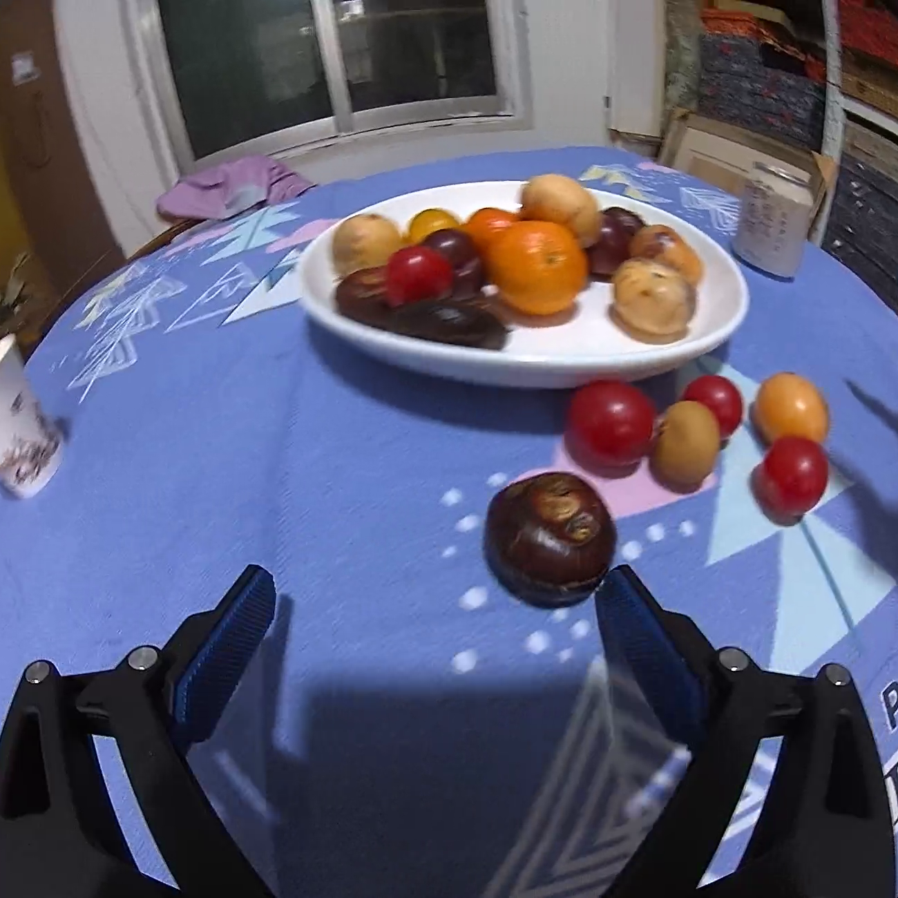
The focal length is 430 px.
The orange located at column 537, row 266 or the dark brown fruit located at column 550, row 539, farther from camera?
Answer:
the orange
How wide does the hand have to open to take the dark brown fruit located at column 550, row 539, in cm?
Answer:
It measures about 3.8 centimetres.
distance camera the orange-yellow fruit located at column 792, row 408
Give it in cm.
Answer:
12.8 centimetres or so.
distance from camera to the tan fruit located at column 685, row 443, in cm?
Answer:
Approximately 12.7 centimetres.
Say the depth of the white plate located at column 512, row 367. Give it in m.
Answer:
Somewhere near 0.135 metres.
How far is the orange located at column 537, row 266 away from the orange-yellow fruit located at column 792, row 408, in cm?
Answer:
It's about 12.7 centimetres.
